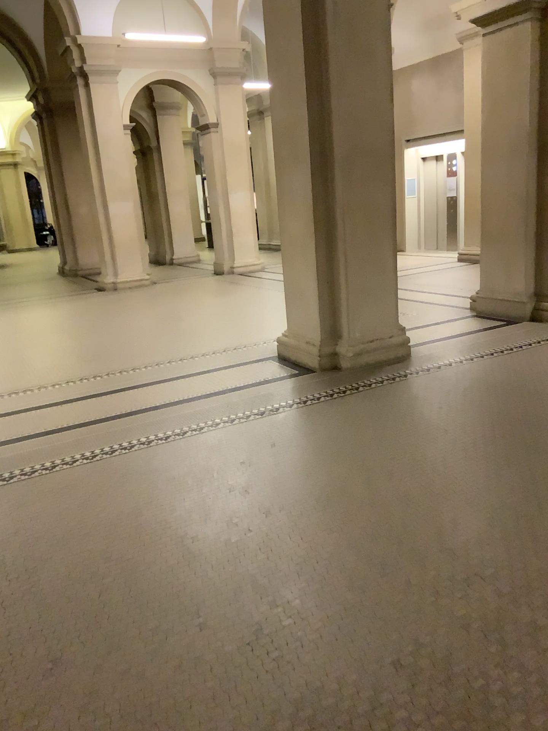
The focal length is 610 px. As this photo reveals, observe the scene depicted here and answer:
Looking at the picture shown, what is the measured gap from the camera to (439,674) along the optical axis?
1.94 m

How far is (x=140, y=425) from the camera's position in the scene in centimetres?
440

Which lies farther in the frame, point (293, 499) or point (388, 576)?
point (293, 499)

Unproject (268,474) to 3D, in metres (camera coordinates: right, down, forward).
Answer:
(-0.03, 0.66, 3.45)

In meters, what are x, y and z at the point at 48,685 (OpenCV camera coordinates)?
(-0.75, 1.10, 2.03)

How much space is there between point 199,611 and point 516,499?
5.27 feet

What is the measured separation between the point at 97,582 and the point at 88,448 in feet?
5.20

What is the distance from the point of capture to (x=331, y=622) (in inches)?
87.0

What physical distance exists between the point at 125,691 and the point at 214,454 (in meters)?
1.88

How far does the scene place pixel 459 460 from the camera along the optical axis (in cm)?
341

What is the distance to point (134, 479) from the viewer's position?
3.52m

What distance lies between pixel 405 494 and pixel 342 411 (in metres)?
1.32

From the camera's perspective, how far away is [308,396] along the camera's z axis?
4738 mm

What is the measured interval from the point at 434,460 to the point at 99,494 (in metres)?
1.88

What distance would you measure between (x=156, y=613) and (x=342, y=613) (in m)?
0.71

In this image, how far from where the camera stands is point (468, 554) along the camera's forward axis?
100 inches

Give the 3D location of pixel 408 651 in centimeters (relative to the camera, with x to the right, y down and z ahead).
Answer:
(46, 99, 204)

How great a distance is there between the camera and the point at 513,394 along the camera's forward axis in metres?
4.31

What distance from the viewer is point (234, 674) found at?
6.61ft
